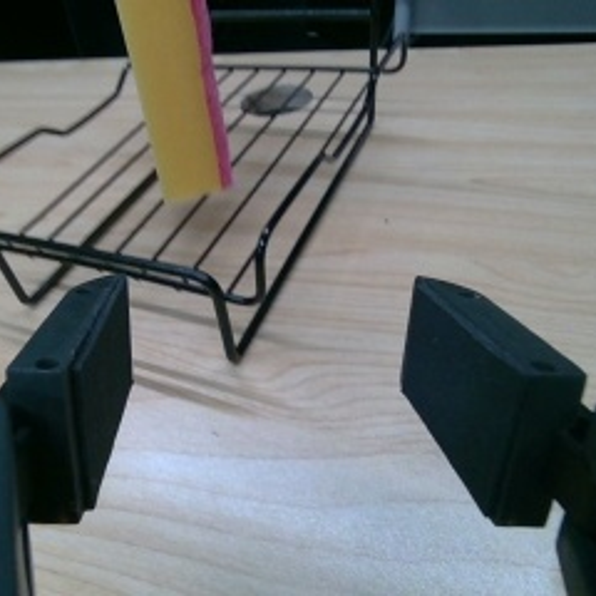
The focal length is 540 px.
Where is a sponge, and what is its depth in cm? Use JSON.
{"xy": [165, 26], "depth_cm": 18.4}
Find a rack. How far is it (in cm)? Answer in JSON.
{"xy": [212, 247], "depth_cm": 26.1}
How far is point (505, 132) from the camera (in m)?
0.291
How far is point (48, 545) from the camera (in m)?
0.166
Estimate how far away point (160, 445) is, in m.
0.185
